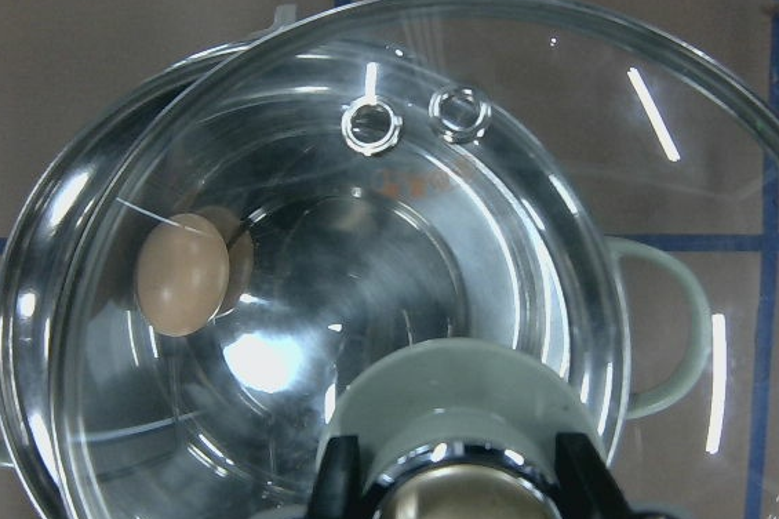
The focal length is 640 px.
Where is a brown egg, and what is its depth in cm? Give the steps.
Position in the image: (182, 267)
Opposite edges: (181, 214), (181, 334)
Size in the image = 334 - 214 = 120 px
True size ≈ 4.6 cm
Depth = focal length · true size / size in the image = 640 · 4.6 / 120 = 24.5 cm
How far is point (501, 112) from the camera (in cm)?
22.0
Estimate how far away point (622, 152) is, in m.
0.364
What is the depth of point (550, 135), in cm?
36.3
